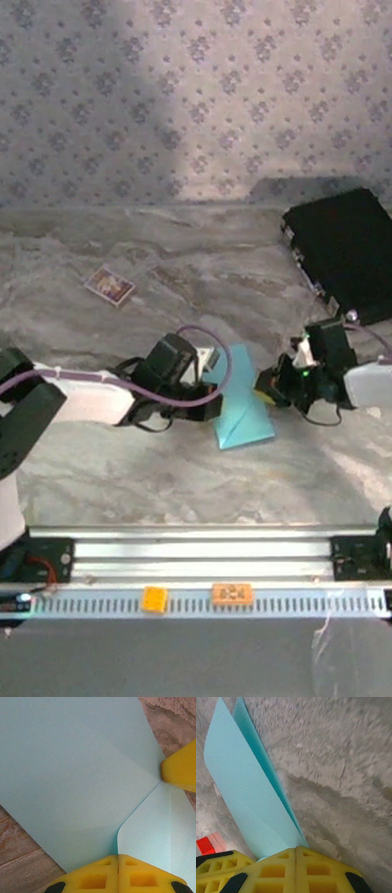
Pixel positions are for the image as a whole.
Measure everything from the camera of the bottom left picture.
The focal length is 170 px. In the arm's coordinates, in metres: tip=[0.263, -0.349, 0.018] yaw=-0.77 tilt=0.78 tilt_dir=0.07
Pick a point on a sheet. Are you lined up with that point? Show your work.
Sheet: pixel (69, 775)
Where the gripper would land if lowered straight down: (113, 863)
Error right in the picture ≈ -0.026 m
Error up in the picture ≈ 0.047 m
Picture right, in the arm's axes = (cos(yaw), sin(yaw)) = (cos(-0.77), sin(-0.77)) = (0.718, -0.696)
Picture up, in the arm's axes = (-sin(yaw), cos(yaw)) = (0.696, 0.718)
Move = error right × picture right + error up × picture up = -0.026 × (0.718, -0.696) + 0.047 × (0.696, 0.718) = (0.014, 0.052) m
Goal = tip + move = (0.263, -0.349) + (0.014, 0.052) = (0.277, -0.297) m
Distance to move = √(0.014² + 0.052²) = 0.054 m
Lined up (within 0.02 m)? 0.054 ≥ 0.02, so no
